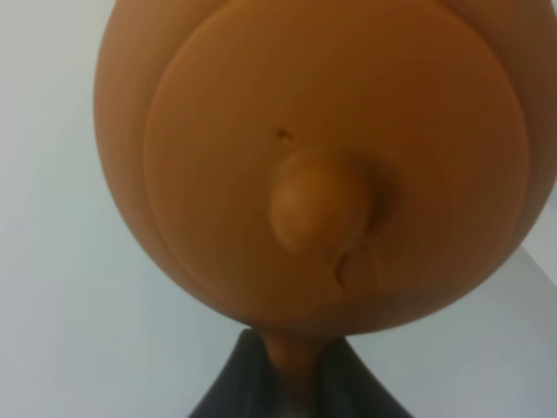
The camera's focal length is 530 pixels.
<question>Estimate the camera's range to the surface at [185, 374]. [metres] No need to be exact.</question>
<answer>0.29 metres</answer>
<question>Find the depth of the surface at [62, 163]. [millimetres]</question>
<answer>272 millimetres</answer>
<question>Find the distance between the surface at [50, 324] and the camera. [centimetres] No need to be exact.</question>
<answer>29 centimetres</answer>
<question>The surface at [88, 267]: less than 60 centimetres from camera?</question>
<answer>yep</answer>
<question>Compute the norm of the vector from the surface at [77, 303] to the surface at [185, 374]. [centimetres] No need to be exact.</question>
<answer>7 centimetres</answer>
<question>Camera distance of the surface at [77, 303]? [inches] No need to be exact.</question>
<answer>11 inches</answer>
